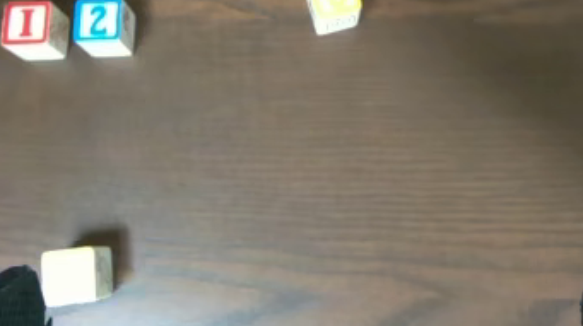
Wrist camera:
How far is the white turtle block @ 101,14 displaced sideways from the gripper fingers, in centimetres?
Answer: left by 13.1
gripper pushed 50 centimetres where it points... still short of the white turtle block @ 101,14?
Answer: No
